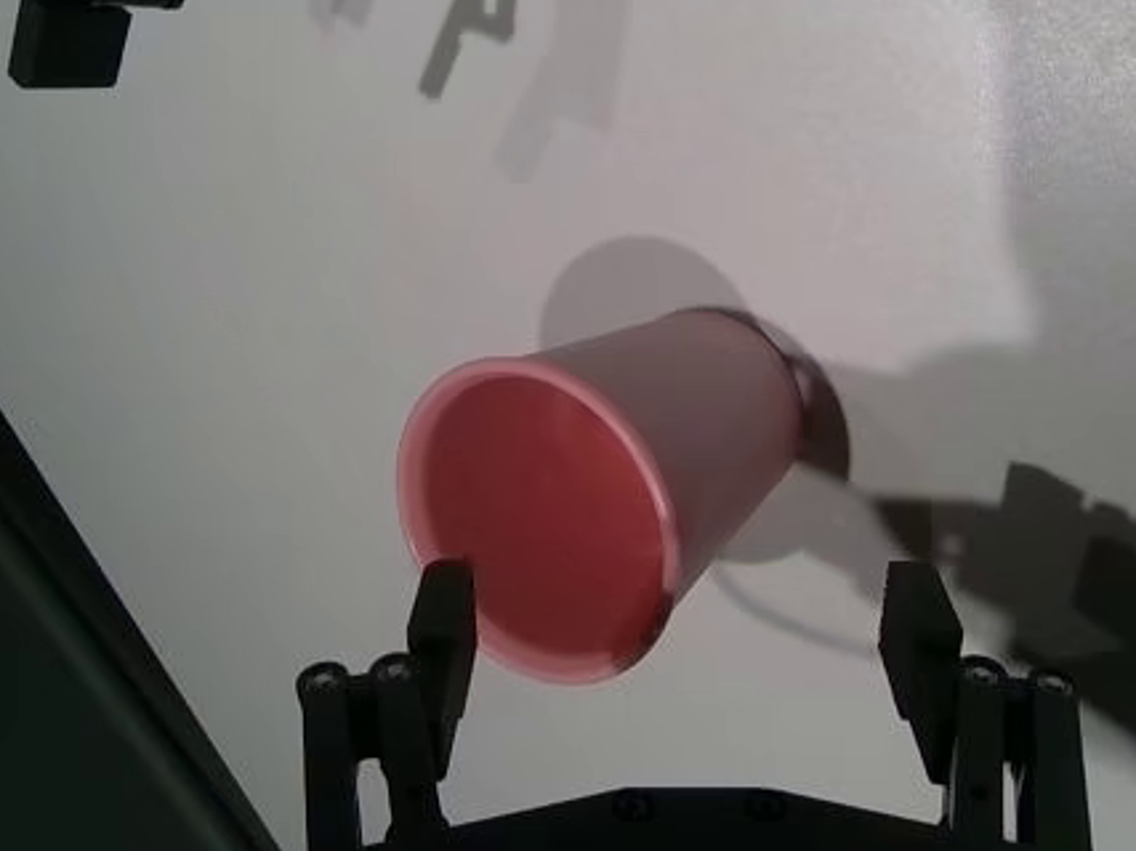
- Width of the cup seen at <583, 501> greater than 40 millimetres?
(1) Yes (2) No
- 1
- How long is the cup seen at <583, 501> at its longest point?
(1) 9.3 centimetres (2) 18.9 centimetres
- 1
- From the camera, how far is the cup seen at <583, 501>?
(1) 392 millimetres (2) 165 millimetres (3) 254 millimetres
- 3
